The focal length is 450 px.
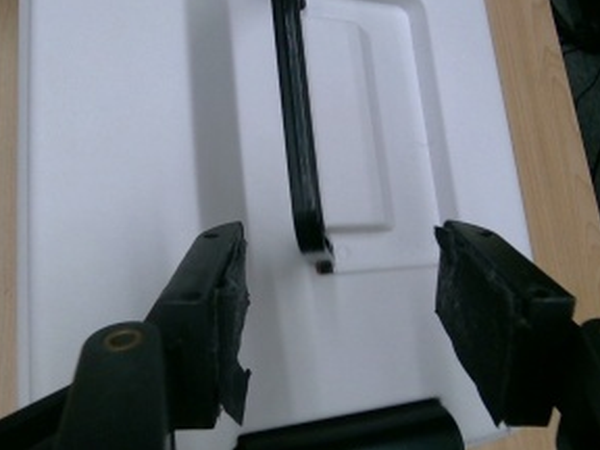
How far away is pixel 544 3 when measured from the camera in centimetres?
43.0

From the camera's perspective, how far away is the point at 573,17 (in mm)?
1378

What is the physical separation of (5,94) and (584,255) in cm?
44.8

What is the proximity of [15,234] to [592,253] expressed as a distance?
0.436 meters

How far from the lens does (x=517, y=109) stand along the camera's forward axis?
0.394 m

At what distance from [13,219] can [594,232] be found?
444 mm

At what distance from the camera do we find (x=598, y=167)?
4.260 feet

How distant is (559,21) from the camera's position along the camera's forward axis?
1363 mm

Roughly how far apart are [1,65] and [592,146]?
1.475 metres

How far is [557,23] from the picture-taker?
4.471 feet

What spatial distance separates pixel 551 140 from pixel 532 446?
0.255 metres

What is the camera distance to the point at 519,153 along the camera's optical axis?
0.385 m

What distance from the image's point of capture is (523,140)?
0.389 m

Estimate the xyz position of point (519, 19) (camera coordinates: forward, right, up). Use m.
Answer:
(0.414, 0.203, 0.190)

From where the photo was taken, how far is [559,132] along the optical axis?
406 millimetres

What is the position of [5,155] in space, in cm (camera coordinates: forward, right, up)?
(26.1, -17.0, 4.0)

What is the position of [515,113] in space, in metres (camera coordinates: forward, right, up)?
(0.392, 0.188, 0.097)
